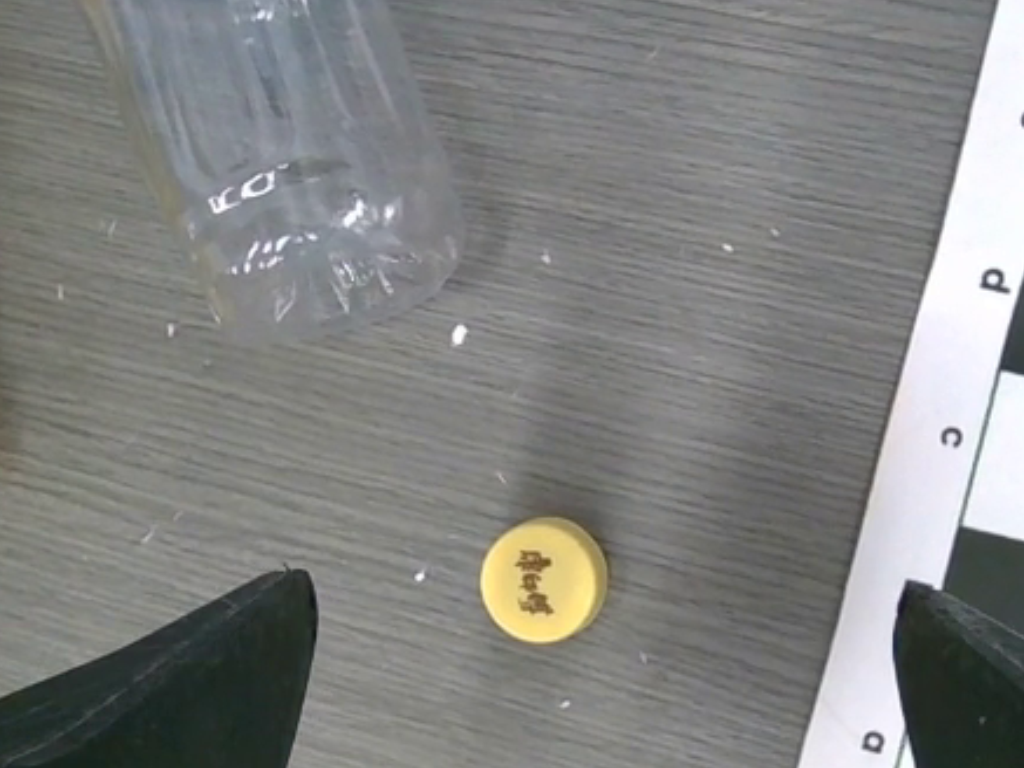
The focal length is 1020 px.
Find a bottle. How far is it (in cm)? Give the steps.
Position in the image: (270, 104)
Opposite edges: (141, 152), (403, 56)
Size in pixels = √((403 − 141)² + (152 − 56)²) = 279 px
Physical size ≈ 5.9 cm
Distance from the camera = focal length × physical size ÷ size in pixels = 1020 × 5.9 ÷ 279 = 21.6 cm
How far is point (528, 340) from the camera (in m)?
0.255
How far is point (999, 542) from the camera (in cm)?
23.7
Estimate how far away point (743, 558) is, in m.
0.248
